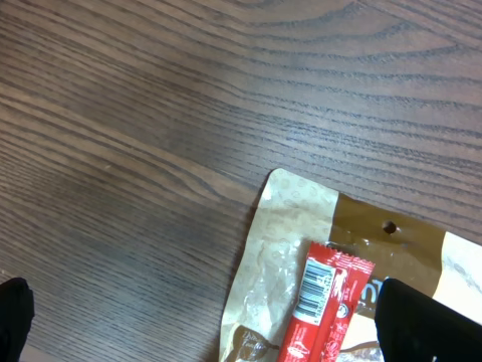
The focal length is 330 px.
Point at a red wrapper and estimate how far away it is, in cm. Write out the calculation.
Pixel: (337, 272)
Endpoints: (297, 302), (349, 320)
Size in the image = sqrt((349 - 297)**2 + (320 - 302)**2) = 55 px
Real size ~ 2.9 cm
Depth = focal length * real size / size in the image = 330 * 2.9 / 55 = 17.4 cm
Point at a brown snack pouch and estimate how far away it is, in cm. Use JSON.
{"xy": [421, 255], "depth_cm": 18.9}
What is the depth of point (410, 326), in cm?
7.4
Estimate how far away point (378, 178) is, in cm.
19.7
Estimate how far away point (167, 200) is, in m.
0.205
